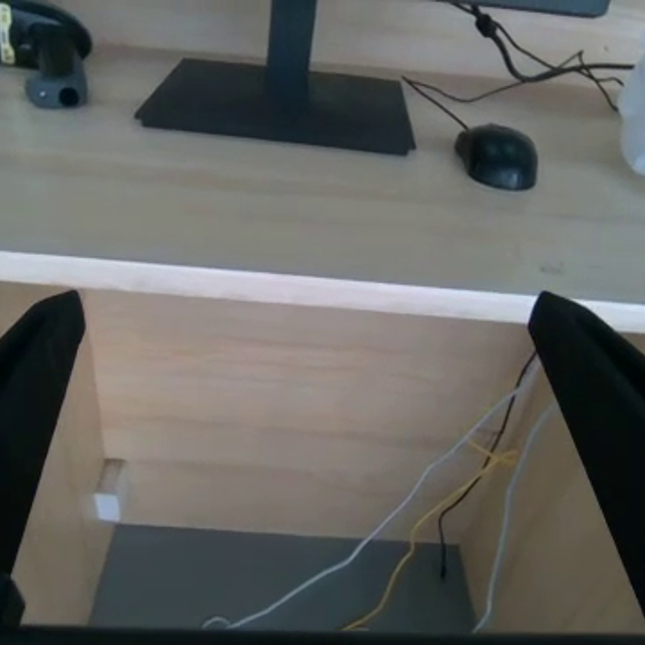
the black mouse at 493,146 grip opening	6 centimeters
